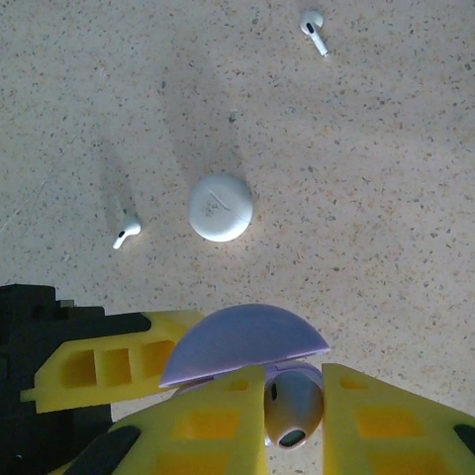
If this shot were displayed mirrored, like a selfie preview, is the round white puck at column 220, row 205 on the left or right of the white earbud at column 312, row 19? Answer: right
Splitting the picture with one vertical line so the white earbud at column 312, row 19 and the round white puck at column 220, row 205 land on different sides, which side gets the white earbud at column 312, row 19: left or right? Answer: right
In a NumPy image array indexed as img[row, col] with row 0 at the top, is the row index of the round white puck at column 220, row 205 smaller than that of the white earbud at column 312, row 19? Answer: no
